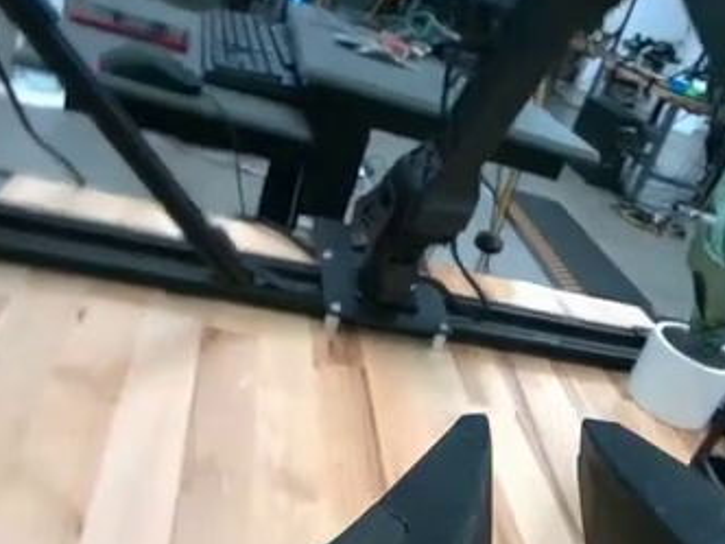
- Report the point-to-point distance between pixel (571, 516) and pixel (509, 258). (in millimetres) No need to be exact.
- 2647 millimeters
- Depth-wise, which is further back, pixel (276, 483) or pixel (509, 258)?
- pixel (509, 258)
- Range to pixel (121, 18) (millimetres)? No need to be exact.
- 1161 millimeters
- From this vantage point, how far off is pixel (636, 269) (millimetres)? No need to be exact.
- 3506 millimeters
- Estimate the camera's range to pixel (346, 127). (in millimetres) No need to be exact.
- 987 millimeters
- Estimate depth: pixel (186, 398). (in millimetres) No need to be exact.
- 525 millimeters
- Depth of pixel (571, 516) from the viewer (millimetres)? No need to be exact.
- 510 millimeters
